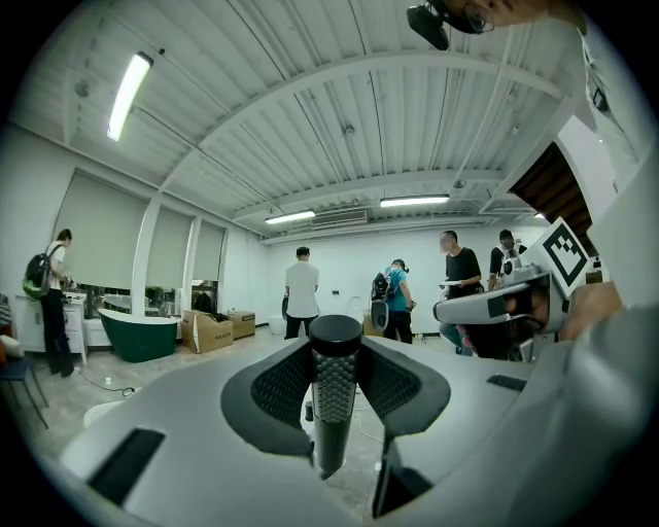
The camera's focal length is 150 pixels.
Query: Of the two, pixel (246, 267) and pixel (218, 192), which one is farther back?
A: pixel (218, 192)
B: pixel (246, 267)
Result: B
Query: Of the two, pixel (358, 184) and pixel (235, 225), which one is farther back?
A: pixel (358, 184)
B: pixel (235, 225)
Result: B
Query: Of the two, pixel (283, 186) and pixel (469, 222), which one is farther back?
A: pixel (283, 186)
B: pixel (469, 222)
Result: B
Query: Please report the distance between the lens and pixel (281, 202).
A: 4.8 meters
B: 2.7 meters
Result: B
